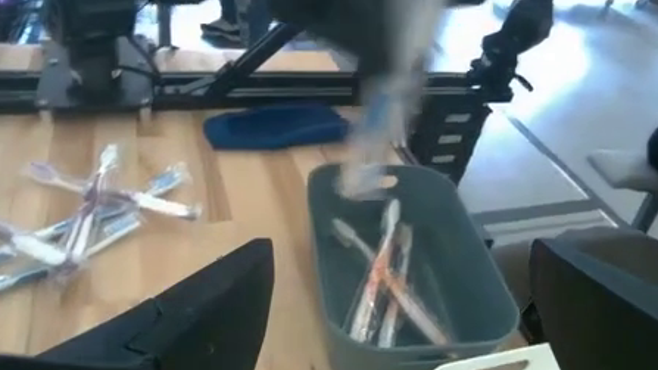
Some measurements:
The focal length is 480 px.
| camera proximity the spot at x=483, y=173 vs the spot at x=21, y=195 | The spot at x=21, y=195 |
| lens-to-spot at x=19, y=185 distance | 19.5 inches |
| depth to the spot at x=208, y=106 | 25.7 inches |
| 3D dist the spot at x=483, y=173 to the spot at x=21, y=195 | 76.7 inches |
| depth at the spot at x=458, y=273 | 17.2 inches |
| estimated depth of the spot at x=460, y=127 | 31.6 inches |
